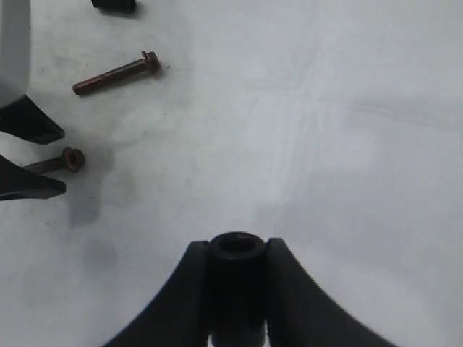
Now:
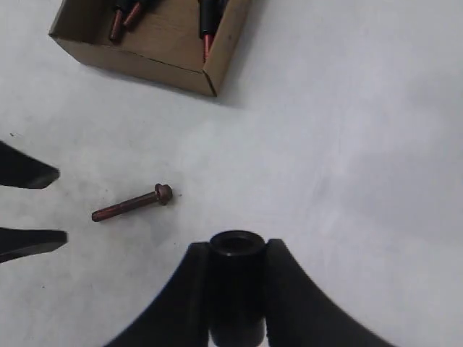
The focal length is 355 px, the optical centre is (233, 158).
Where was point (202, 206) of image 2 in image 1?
[191, 74]
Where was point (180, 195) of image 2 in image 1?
[168, 66]
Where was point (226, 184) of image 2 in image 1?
[216, 52]
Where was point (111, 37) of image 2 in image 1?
out of view
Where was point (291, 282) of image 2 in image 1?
on the gripper
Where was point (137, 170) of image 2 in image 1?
[119, 43]
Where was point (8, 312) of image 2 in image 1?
out of view
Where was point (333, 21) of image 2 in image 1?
out of view
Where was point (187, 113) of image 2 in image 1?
out of view
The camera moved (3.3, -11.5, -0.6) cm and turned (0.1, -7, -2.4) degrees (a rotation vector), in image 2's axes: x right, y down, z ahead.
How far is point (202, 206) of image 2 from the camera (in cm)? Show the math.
In image 1: (191, 74)
Lens distortion: small
With the camera's turn undone = (191, 74) rotated by (-0.1, 7, 2.4) degrees = (238, 74)
Parallax in y = 74 − 206 = -132 px
Pixels from centre = 74 − 158 = -84 px
Depth = (focal length × move down − pixels from centre × move ahead) / parallax = (355 × (-11.5) − (-84) × (-0.6)) / (-132) = (-4082.5 − 50.4) / (-132) = -4132.9 / (-132) = 31.3 cm
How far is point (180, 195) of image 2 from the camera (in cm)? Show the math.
In image 1: (168, 66)
Lens distortion: small
With the camera's turn undone = (168, 66) rotated by (-0.1, 7, 2.4) degrees = (216, 66)
Parallax in y = 66 − 195 = -129 px
Pixels from centre = 66 − 158 = -92 px
Depth = (focal length × move down − pixels from centre × move ahead) / parallax = (355 × (-11.5) − (-92) × (-0.6)) / (-129) = (-4082.5 − 55.2) / (-129) = -4137.7 / (-129) = 32.1 cm
